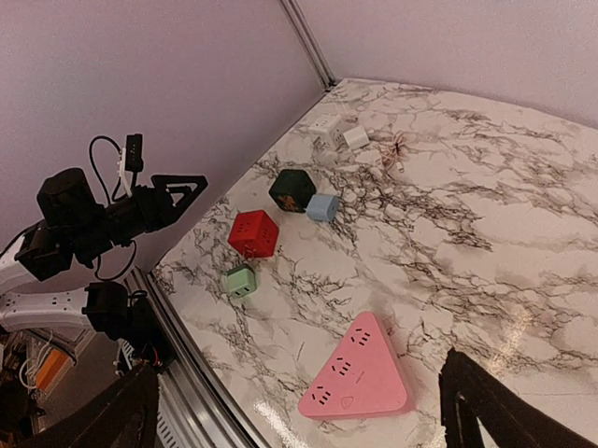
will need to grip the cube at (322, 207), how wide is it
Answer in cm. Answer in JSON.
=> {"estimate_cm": 5.0}
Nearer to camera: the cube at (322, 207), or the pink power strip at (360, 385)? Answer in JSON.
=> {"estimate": "pink power strip"}
